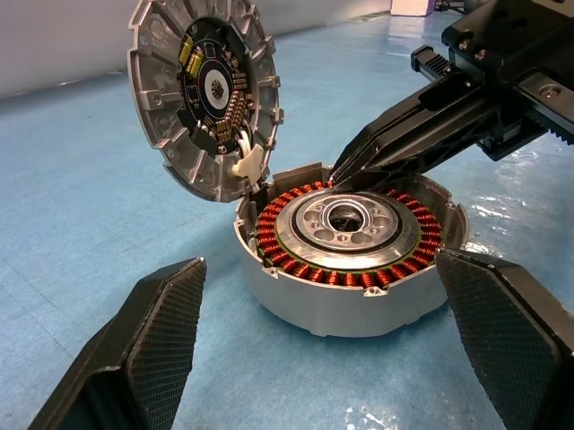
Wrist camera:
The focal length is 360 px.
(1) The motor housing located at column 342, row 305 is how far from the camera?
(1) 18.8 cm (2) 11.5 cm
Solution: 2
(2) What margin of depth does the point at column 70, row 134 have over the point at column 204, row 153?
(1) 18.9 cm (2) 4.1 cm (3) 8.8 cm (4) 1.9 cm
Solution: 1
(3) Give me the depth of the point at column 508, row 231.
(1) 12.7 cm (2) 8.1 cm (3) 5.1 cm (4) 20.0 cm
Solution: 4
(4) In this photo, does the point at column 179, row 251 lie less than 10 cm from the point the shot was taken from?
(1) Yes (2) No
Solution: 2
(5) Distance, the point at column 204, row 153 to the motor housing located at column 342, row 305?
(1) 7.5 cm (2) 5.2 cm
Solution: 1
